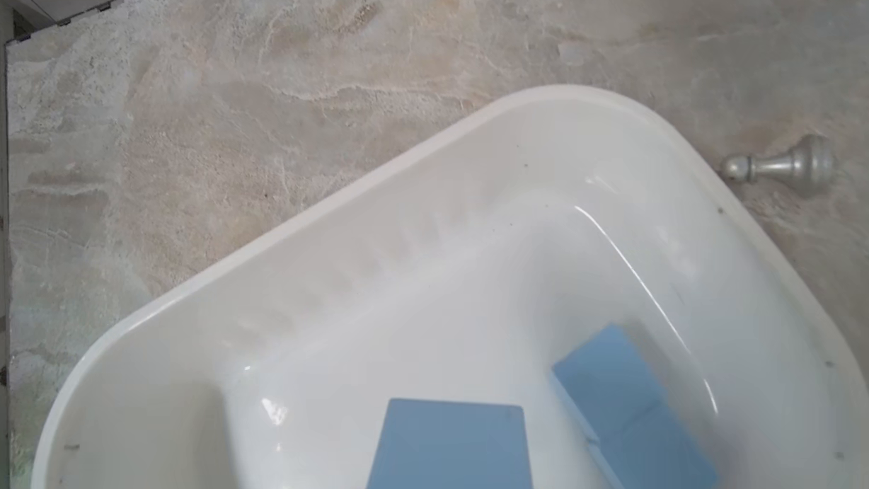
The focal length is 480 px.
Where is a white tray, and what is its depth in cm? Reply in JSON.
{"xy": [556, 221], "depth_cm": 23.5}
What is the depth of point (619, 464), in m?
0.17
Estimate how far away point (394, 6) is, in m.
0.29
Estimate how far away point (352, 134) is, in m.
0.27
